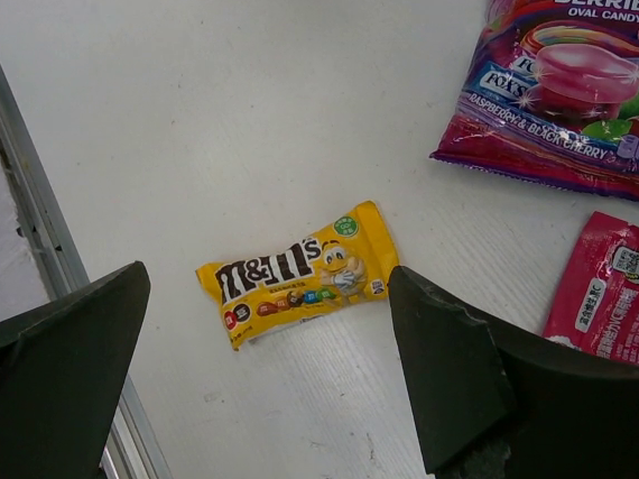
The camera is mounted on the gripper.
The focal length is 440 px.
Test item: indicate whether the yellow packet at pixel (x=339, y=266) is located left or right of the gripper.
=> Right.
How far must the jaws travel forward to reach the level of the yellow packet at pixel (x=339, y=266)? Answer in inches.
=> 2.9 in.
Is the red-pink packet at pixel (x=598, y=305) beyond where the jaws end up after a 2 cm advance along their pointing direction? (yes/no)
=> Yes.
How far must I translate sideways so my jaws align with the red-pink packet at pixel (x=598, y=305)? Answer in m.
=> Right by 0.180 m.
